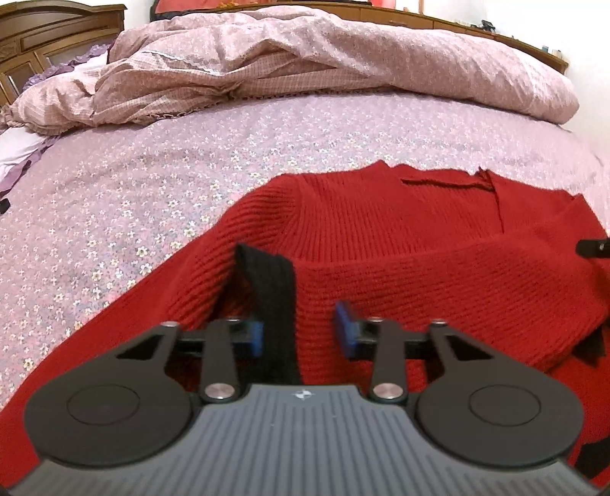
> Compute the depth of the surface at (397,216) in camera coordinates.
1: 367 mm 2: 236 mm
2: 236 mm
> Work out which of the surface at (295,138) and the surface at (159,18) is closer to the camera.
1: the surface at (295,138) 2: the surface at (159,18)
1: the surface at (295,138)
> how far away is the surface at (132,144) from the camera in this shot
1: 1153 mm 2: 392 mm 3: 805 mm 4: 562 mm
2: 392 mm
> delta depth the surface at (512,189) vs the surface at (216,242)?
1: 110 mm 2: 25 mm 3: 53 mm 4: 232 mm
1: 110 mm
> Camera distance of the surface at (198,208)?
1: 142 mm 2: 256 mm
2: 256 mm
